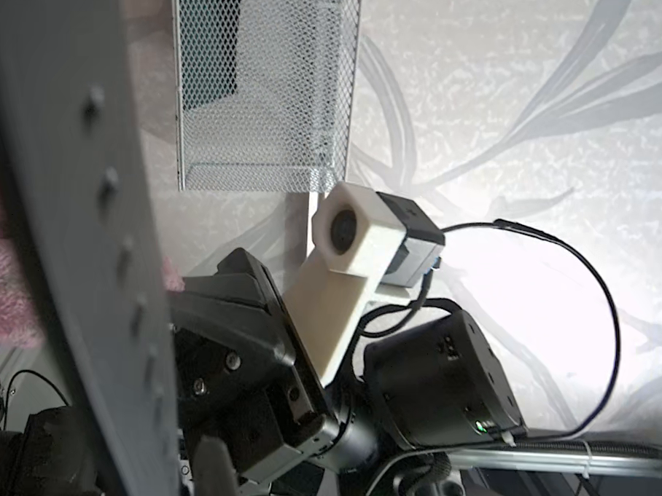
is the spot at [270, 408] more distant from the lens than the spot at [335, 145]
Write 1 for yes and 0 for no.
0

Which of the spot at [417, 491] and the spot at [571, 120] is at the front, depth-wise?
It's the spot at [417, 491].

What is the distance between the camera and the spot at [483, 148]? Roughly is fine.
Depth: 27 in.

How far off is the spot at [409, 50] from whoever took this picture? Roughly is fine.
It's about 24 in away.

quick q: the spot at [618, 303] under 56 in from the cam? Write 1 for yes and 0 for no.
1

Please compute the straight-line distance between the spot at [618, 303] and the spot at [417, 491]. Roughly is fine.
Somewhere around 22 in.

